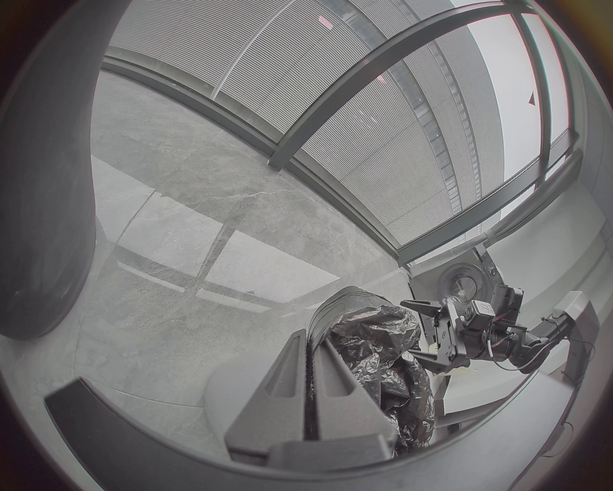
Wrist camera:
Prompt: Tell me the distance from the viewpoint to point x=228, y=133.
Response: about 61.6 cm

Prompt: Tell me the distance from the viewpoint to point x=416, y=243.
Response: about 141.6 cm

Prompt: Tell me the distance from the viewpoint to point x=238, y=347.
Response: about 28.1 cm

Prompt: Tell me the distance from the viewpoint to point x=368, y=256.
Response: about 101.1 cm

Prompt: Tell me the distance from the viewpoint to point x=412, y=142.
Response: about 71.5 cm

